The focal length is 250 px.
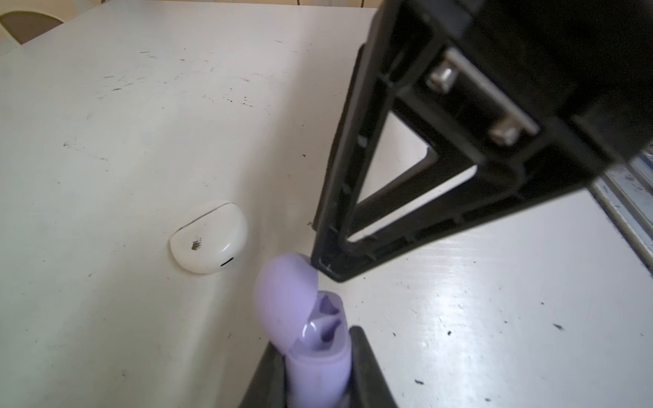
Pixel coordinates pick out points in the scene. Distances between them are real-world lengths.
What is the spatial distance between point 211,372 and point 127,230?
0.120 metres

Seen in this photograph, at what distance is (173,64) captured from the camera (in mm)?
332

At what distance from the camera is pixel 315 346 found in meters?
0.074

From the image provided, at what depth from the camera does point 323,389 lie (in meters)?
0.068

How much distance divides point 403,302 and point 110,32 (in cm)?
56.8

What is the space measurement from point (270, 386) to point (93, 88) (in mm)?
398

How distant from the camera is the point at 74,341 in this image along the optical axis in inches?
5.43

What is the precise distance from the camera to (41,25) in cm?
41.0

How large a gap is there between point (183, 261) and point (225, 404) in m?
0.076

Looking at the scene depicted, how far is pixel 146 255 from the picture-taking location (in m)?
0.169

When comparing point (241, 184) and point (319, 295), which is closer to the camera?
point (319, 295)

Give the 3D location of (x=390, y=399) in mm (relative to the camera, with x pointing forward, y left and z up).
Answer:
(64, -16, -46)

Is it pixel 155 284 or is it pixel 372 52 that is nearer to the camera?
pixel 372 52

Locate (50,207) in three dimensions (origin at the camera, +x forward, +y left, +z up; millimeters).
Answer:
(191, 220, -2)

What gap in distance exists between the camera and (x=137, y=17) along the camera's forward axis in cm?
43.4

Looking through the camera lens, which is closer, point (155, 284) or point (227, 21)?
point (155, 284)

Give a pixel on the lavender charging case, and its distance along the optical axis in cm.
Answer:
(318,365), 6.8 cm

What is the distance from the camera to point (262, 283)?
8.3cm
